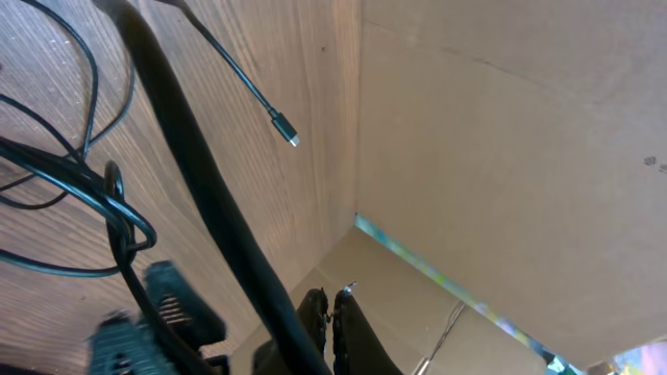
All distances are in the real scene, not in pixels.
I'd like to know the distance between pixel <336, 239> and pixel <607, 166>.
~79.3 cm

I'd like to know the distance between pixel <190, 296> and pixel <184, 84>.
~29.1 cm

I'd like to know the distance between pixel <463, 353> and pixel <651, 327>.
~45.1 cm

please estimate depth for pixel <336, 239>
~116.2 cm

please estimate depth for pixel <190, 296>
~25.0 cm

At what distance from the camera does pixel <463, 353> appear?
~97.4 cm

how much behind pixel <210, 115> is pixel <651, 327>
~17.4 cm

